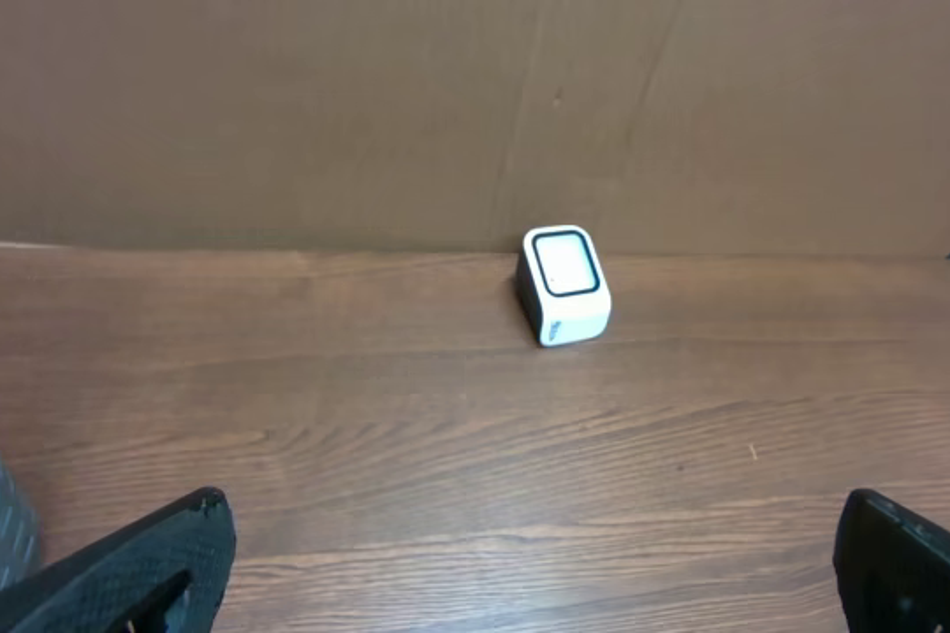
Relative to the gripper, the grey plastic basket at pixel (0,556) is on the left.
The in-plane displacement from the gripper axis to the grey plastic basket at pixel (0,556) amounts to 33.6 centimetres to the left and 22.6 centimetres down.
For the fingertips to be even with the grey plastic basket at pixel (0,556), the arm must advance 18.8 centimetres.
